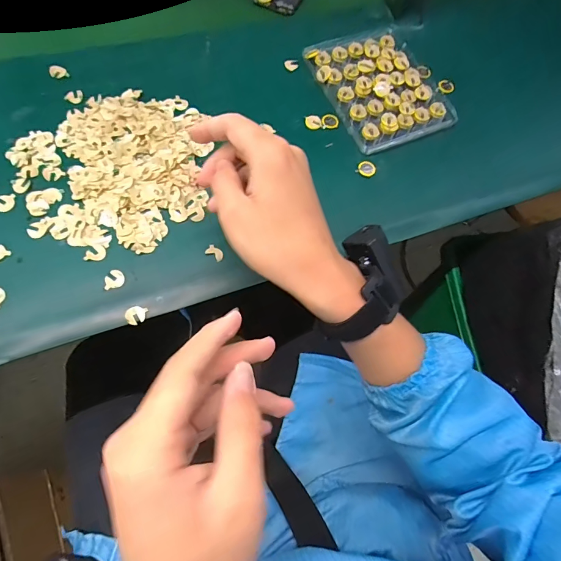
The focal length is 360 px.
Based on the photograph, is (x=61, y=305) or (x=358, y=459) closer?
(x=61, y=305)

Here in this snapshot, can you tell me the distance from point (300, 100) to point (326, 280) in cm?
30.3

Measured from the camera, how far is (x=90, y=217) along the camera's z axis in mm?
368

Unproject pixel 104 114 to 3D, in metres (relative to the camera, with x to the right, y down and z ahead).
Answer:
(-0.198, -0.187, 0.409)

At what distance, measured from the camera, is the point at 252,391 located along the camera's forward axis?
0.202m

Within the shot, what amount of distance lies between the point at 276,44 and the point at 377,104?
6.46 inches

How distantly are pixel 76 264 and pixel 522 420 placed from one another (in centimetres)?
42.0

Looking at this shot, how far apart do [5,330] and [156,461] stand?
0.265 metres

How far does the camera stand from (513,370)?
17.46 inches

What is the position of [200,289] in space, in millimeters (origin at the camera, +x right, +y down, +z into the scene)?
(-80, 9, 360)

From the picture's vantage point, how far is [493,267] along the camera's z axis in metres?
0.469

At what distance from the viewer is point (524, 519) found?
25.7cm

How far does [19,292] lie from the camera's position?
341 millimetres

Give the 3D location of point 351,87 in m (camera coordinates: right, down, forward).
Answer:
(0.089, -0.242, 0.453)

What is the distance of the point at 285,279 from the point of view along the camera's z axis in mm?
251

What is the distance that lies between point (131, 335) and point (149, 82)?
1.263ft

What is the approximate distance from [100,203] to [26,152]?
10.3cm

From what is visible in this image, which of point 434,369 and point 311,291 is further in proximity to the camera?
point 434,369

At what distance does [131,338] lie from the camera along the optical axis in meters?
0.609

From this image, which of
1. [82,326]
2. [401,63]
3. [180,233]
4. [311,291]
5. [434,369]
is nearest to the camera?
[311,291]

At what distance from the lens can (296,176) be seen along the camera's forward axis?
24.6 cm

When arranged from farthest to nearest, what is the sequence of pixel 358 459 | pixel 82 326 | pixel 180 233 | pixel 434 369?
pixel 358 459 > pixel 180 233 > pixel 82 326 > pixel 434 369
